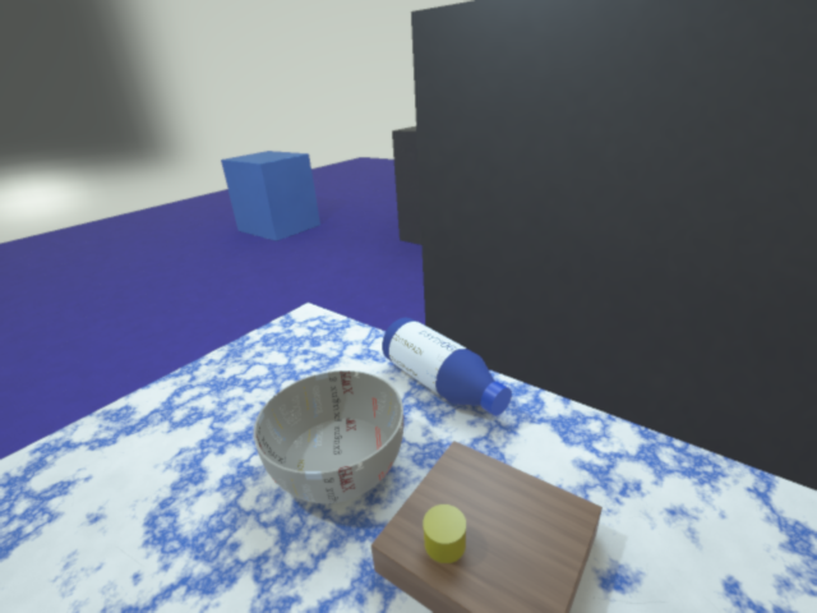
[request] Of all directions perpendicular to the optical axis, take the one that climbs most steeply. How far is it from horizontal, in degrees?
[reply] about 62 degrees
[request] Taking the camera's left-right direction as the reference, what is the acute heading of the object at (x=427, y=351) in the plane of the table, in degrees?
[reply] about 51 degrees
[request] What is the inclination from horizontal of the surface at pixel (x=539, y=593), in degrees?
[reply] about 0 degrees
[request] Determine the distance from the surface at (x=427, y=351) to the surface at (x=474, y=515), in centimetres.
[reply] about 18.0 centimetres
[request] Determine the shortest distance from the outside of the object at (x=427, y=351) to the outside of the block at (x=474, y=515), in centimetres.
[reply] about 5.3 centimetres
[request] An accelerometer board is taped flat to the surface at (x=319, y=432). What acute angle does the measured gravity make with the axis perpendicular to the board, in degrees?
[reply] about 1 degree
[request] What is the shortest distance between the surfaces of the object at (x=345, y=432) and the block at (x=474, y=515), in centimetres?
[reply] about 3.0 centimetres
